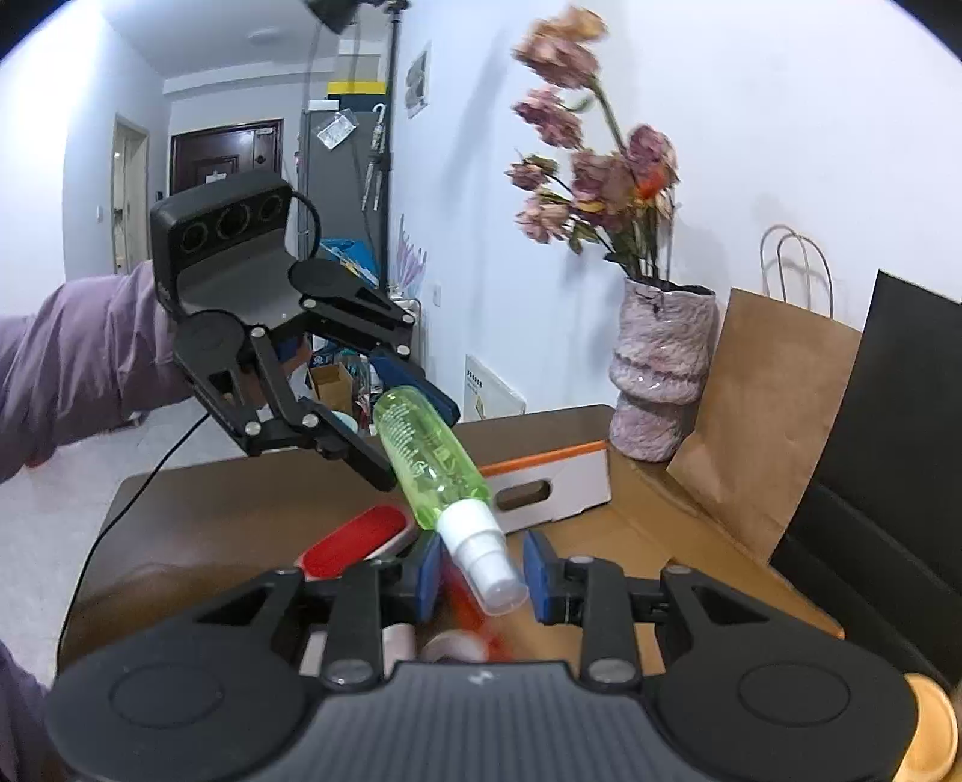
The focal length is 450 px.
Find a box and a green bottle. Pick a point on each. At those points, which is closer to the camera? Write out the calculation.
Box: at (332, 381), depth: about 219.8 cm
Green bottle: at (449, 498), depth: about 15.7 cm
Depths: 15.7 < 219.8
Closer: green bottle
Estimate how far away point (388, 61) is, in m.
2.035
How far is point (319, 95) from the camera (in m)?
3.015
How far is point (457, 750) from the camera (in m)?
0.041
